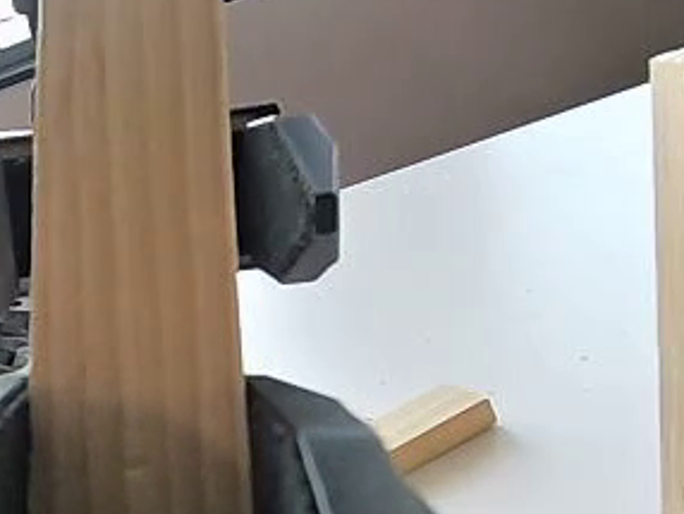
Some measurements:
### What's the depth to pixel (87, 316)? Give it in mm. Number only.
93

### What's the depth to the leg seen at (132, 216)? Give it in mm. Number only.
100

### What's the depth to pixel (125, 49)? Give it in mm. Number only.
111

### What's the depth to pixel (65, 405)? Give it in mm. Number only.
88

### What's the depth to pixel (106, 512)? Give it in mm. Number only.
83

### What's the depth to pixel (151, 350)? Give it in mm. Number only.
93

